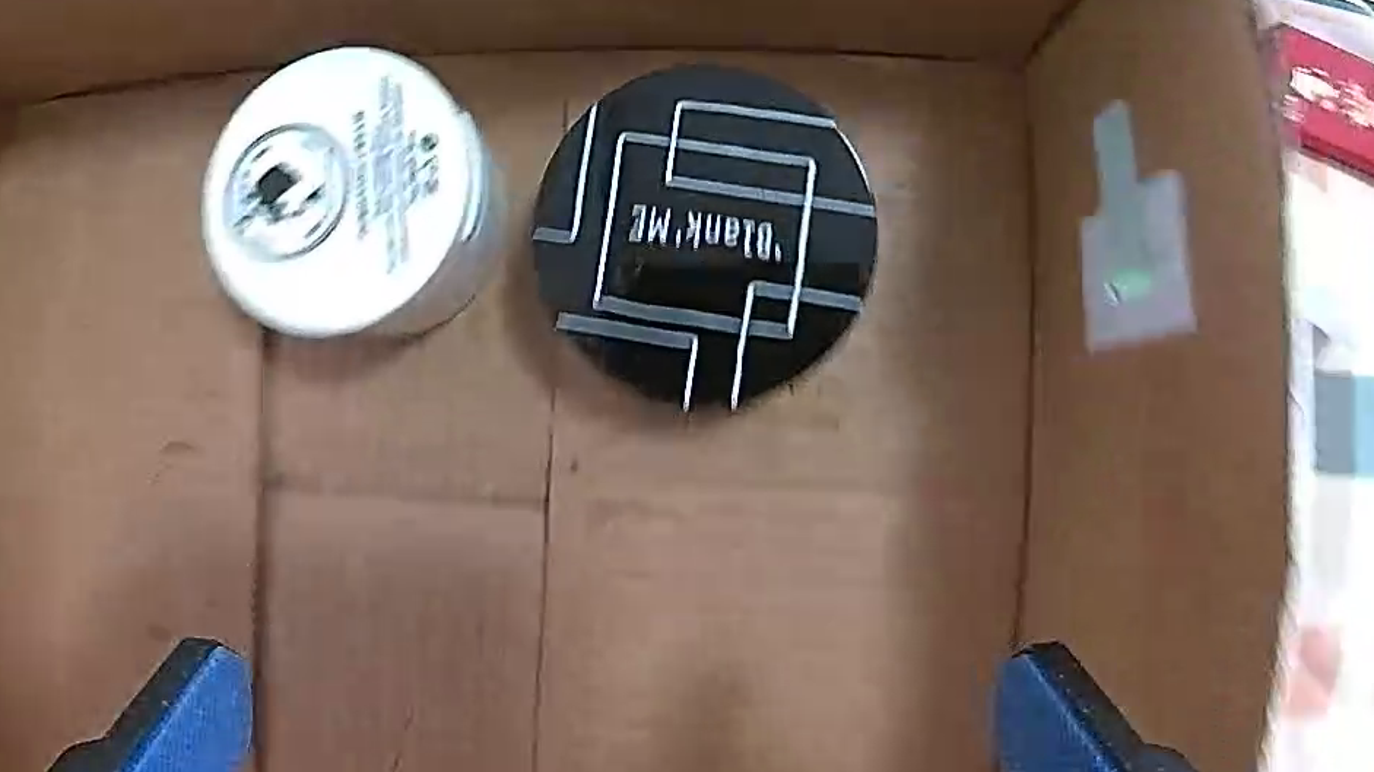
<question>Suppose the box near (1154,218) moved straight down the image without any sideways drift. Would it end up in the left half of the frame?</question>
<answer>No</answer>
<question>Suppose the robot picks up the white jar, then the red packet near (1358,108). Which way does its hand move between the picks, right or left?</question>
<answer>Right</answer>
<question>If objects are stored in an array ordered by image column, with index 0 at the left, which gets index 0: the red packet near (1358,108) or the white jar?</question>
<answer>The white jar</answer>
